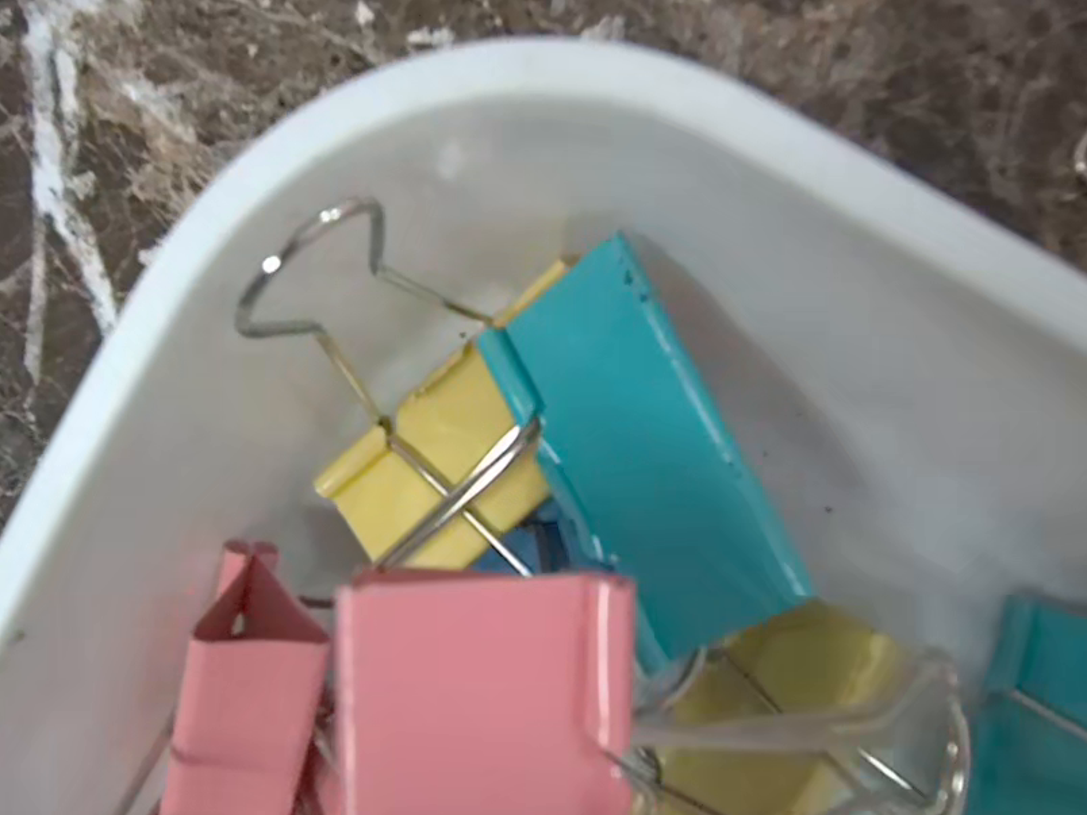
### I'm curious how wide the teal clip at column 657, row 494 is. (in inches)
1.0

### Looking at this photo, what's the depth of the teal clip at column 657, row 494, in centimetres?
12.1

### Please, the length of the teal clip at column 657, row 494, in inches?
1.9

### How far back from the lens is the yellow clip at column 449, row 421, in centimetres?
13.7

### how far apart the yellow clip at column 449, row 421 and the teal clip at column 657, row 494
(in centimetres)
3.4

